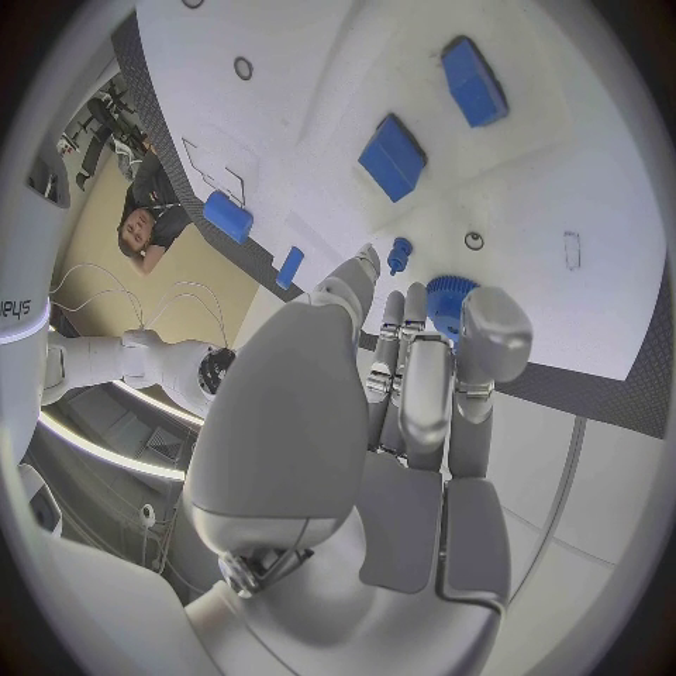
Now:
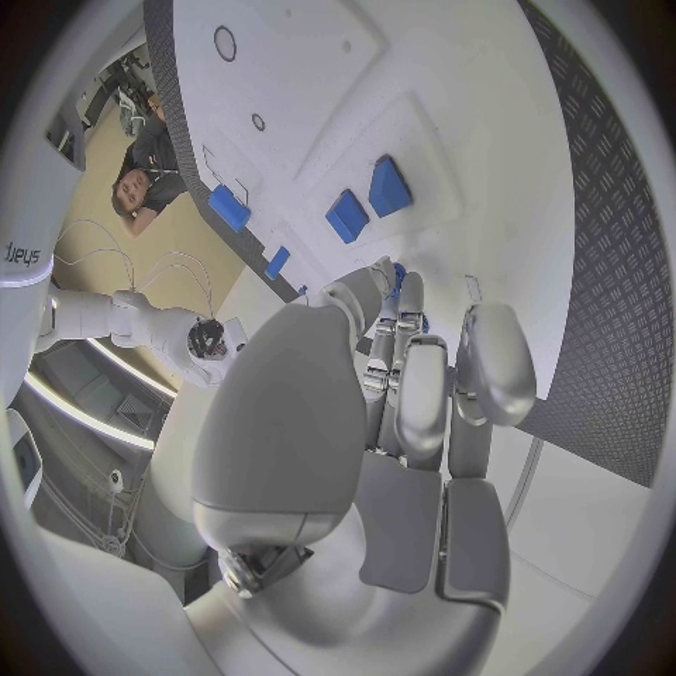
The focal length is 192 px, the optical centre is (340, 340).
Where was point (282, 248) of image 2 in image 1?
[293, 249]
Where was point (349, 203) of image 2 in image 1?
[396, 135]
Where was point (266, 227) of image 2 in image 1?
[272, 227]
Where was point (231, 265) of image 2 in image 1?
[245, 289]
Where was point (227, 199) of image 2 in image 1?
[223, 204]
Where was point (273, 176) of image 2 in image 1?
[272, 148]
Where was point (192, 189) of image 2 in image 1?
[189, 211]
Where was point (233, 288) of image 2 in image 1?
[249, 310]
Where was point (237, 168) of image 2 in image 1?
[225, 153]
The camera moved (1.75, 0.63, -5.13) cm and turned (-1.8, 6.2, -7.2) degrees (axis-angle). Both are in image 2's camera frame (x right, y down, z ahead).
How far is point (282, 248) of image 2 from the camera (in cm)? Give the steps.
Match in image 1: (293, 249)
Lens distortion: too large to triangulate
Estimated depth ≈ 23.1 cm
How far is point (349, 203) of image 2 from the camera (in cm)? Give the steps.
Match in image 1: (396, 135)
Lens distortion: too large to triangulate
Estimated depth ≈ 10.6 cm
